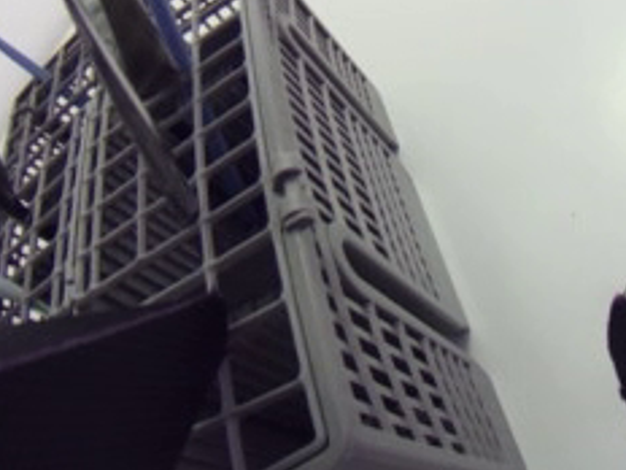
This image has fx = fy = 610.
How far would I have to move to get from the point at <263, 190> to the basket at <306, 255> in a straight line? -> approx. 0.9 inches
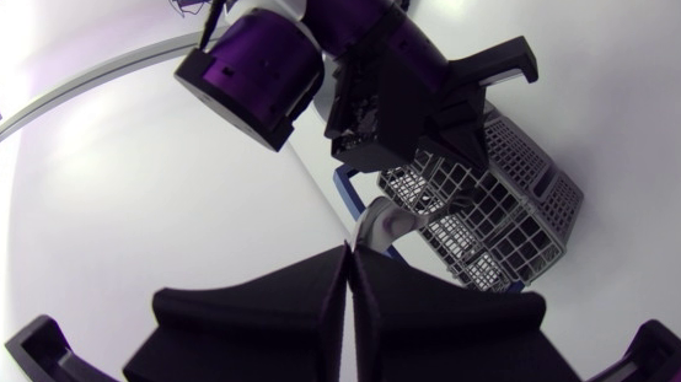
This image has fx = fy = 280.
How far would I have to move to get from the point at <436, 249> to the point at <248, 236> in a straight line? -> approx. 22.1 inches
